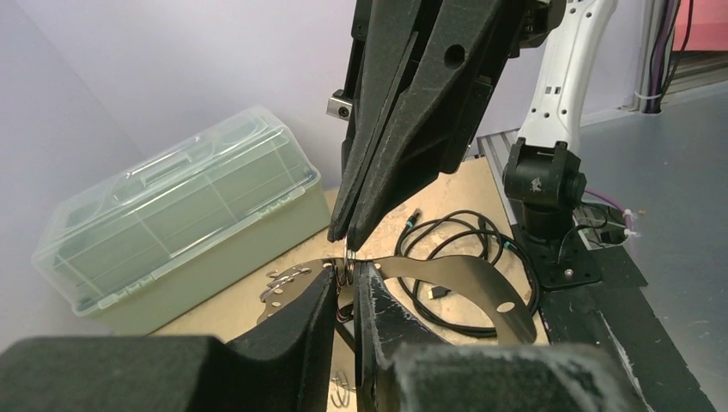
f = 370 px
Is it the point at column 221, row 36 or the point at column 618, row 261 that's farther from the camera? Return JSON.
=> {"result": "point at column 221, row 36"}
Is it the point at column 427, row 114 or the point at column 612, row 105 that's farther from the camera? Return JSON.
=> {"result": "point at column 612, row 105"}
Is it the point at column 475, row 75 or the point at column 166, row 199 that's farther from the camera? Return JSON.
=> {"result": "point at column 166, row 199"}
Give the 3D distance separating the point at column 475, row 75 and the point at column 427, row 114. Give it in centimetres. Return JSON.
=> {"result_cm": 3.7}
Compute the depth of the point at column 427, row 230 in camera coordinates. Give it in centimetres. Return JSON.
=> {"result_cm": 60.8}
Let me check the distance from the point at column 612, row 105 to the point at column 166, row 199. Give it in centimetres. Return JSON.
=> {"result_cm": 79.4}
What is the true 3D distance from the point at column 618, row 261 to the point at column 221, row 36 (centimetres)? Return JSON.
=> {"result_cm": 72.6}
